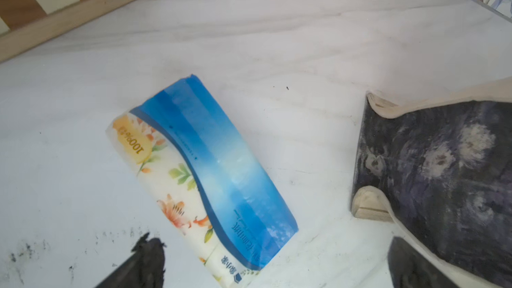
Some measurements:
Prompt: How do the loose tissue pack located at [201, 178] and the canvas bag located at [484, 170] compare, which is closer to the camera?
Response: The closer one is the loose tissue pack.

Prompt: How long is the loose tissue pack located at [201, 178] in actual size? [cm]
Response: Best guess, 13.1 cm.

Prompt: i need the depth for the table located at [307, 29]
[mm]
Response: Depth: 303 mm.

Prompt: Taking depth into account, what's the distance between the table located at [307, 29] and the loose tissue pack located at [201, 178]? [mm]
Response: The distance is about 230 mm.

